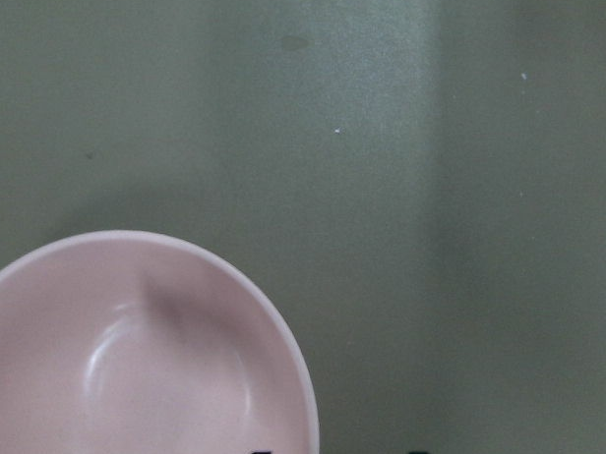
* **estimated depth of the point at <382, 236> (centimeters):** 20.5
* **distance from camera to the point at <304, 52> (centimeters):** 21.8
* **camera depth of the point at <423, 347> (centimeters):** 19.8
